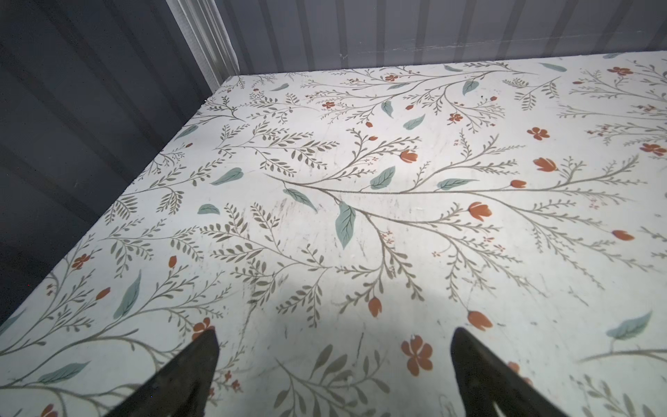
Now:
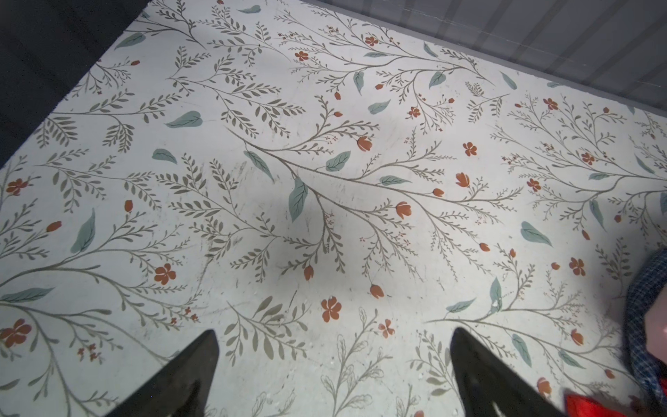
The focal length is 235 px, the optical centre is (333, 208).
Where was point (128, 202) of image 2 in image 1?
[173, 258]
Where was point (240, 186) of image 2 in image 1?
[281, 222]
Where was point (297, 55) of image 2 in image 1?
[324, 105]
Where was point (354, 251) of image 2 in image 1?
[429, 270]
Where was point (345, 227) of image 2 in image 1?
[409, 243]
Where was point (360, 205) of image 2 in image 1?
[422, 216]
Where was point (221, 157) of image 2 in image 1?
[261, 199]
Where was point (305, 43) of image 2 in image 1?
[330, 95]
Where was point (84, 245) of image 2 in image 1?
[127, 308]
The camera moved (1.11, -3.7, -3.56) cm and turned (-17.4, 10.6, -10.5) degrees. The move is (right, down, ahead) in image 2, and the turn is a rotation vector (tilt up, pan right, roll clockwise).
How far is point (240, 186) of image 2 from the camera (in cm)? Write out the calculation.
Same point in image 1: (281, 222)
Lens distortion: small
Without the rotation = (281, 222) rotated by (17.4, -10.6, 10.5) degrees = (235, 133)
Disparity in y = 133 - 186 = -53 px
Pixels from centre = 133 - 208 = -75 px
Depth = (focal length · move down - pixels from centre · move ahead) / disparity = (235 · (-3.7) - (-75) · (-3.56)) / (-53) = (-869.5 - 267) / (-53) = -1136.5 / (-53) = 21.4 cm
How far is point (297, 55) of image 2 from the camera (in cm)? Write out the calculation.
Same point in image 1: (324, 105)
Lens distortion: small, but non-square pixels can throw off triangulation
Estimated depth ≈ 26.9 cm
